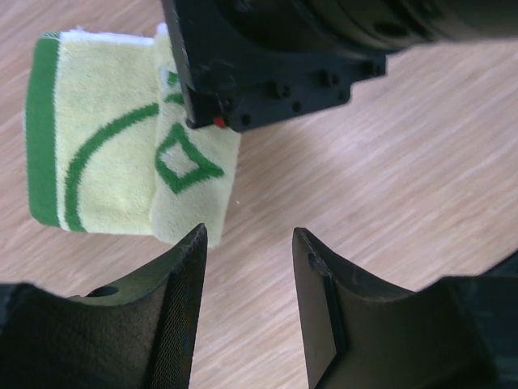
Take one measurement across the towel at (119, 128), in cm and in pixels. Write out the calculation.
Real span ≈ 12.9 cm
Edges: (24, 116), (239, 143)
Span in pixels = √((239 - 24)² + (143 - 116)²) = 217 px
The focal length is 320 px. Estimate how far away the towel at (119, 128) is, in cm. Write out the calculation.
Distance from the camera = focal length · real span / span in pixels = 320 · 12.9 / 217 = 19.0 cm
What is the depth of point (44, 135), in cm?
18.8
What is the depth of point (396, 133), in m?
0.223
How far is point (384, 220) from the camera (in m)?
0.228
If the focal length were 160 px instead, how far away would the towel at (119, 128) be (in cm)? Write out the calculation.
Distance from the camera = focal length · real span / span in pixels = 160 · 12.9 / 217 = 9.5 cm
